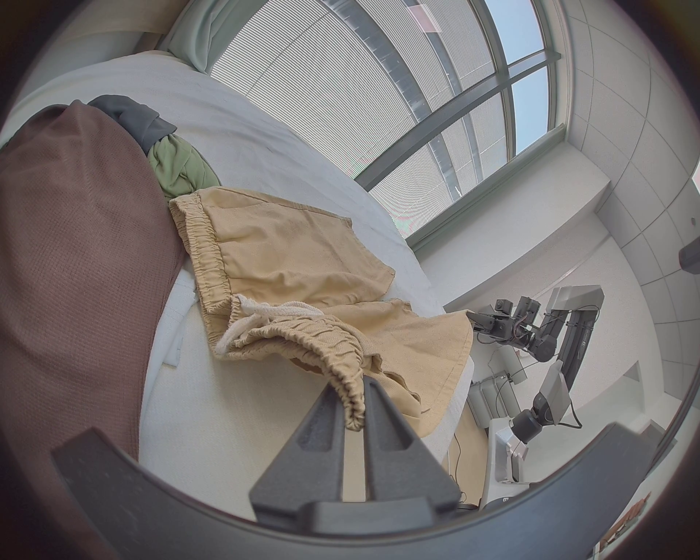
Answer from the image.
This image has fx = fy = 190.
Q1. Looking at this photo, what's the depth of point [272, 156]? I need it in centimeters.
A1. 43.5 cm.

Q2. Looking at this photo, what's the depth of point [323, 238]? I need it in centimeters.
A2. 38.2 cm.

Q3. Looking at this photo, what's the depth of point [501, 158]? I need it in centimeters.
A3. 148.2 cm.

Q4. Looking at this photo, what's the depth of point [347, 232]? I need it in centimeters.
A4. 51.7 cm.

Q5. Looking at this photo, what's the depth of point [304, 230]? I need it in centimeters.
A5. 34.3 cm.

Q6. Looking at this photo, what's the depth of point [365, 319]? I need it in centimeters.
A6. 31.2 cm.

